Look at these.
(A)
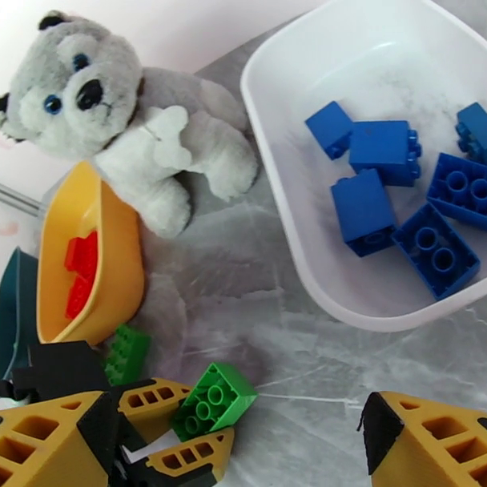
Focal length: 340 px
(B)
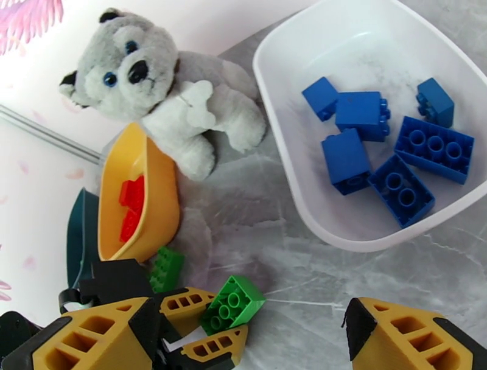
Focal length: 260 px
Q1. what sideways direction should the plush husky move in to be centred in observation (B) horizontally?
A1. right

